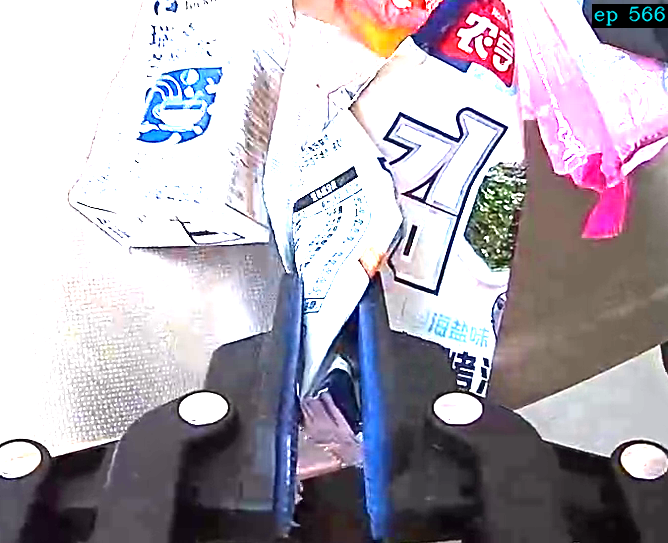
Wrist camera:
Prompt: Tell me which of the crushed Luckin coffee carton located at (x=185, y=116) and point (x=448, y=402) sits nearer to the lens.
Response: point (x=448, y=402)

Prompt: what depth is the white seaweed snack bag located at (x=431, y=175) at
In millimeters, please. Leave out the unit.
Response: 130

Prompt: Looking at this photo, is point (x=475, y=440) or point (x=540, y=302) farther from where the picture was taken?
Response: point (x=540, y=302)

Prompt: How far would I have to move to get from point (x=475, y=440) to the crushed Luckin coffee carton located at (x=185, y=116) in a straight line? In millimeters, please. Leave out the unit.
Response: 103

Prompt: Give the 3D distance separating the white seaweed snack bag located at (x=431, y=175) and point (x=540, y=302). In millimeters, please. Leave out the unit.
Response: 109

